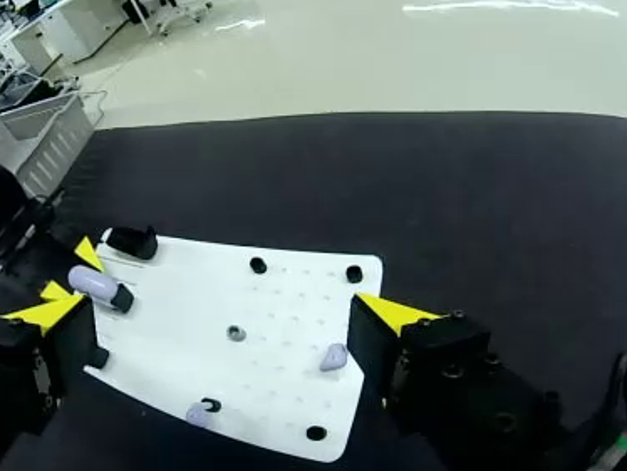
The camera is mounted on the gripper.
Estimate the real-world distance between point x=158, y=5 and point x=274, y=327. Looks like 12.1 feet.
How far off is point x=158, y=5 from whoever took this picture? Point x=158, y=5 sits about 9.0 feet away.
What distance separates point x=274, y=327 from the camera? I'd say 0.9 feet.
Kindly provide the distance between point x=324, y=41 and point x=238, y=176. Around 6.2 feet, point to point.
Point x=37, y=324 or point x=324, y=41, farther from camera? Point x=324, y=41 is farther.
